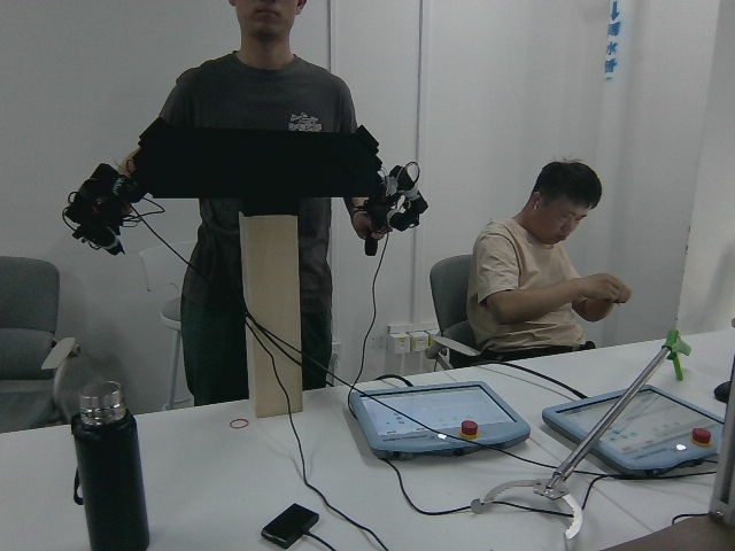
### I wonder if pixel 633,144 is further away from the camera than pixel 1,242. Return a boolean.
true

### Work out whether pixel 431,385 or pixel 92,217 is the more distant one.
pixel 431,385

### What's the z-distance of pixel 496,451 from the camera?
approximately 0.91m

